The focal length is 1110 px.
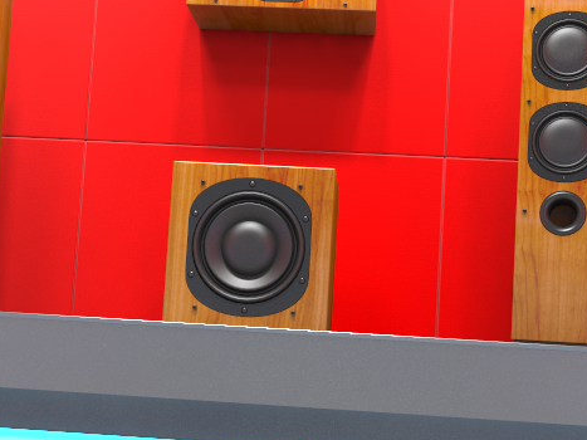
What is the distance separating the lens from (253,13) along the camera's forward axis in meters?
2.95

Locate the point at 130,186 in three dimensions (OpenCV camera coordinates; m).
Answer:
(-0.45, -0.09, 3.09)

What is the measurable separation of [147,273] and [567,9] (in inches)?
51.5

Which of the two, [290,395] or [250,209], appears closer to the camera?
[290,395]

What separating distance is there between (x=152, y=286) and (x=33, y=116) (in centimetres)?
59

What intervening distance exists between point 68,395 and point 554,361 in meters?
1.05

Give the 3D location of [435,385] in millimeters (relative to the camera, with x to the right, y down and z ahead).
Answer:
(281, 327, 2204)

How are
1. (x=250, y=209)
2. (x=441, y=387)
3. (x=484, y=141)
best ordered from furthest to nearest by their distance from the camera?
1. (x=484, y=141)
2. (x=250, y=209)
3. (x=441, y=387)

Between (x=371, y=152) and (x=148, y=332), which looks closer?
(x=148, y=332)

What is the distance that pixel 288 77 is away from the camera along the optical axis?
3098 mm

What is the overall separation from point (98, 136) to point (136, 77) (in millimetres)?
197

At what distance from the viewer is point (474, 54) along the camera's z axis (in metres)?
3.07

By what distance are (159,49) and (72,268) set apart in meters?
0.66

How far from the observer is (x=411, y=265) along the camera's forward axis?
3.02 metres

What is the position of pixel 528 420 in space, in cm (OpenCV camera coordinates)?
(46, 39, 219)

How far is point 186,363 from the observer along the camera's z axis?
7.35 feet

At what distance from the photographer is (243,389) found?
223cm

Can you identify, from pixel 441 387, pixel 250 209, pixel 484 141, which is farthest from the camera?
pixel 484 141

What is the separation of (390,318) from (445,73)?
69 centimetres

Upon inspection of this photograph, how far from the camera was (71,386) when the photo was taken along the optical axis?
2.25 meters

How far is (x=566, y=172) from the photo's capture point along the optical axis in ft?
8.17

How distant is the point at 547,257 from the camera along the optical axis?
2482 millimetres

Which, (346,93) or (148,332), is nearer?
(148,332)
